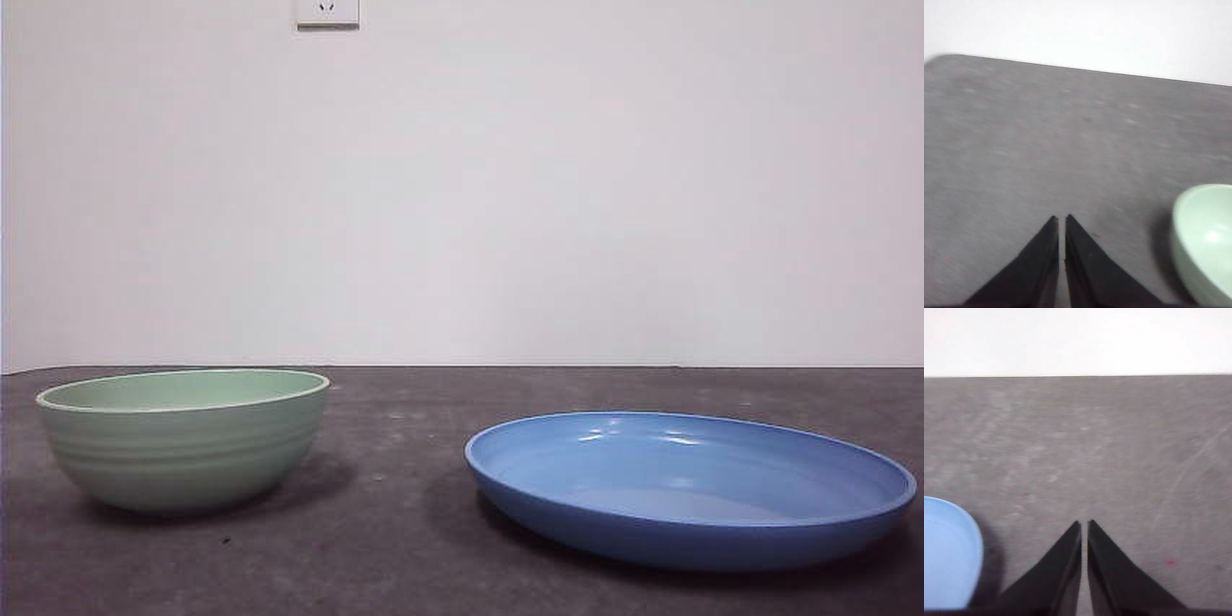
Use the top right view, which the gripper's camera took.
<question>relative position of the green bowl located at (1221, 240) wrt fingertips in gripper coords
(in centimeters)</question>
<answer>The end effector reaches the green bowl located at (1221, 240) with its fingertips after moving 14.5cm to the right, 9.8cm down and 11.9cm forward.</answer>
